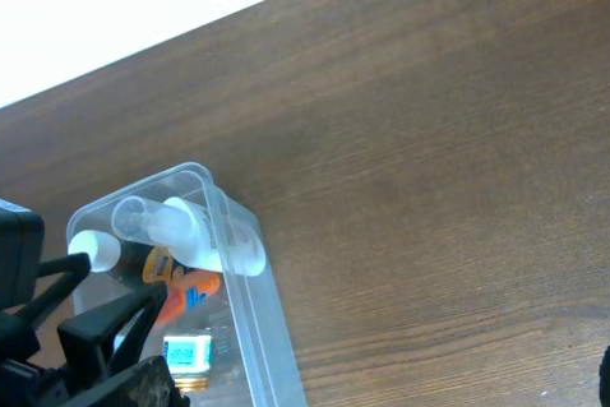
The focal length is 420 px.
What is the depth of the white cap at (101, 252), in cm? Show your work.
Actual size ~ 3.5 cm
Edges: (77, 234), (116, 263)
Size in pixels = sqrt((116 - 77)**2 + (263 - 234)**2) = 49 px
Depth = focal length * actual size / size in pixels = 420 * 3.5 / 49 = 30.0 cm
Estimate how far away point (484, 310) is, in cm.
34.7
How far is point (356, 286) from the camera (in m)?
0.375
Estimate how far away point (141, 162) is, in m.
0.459
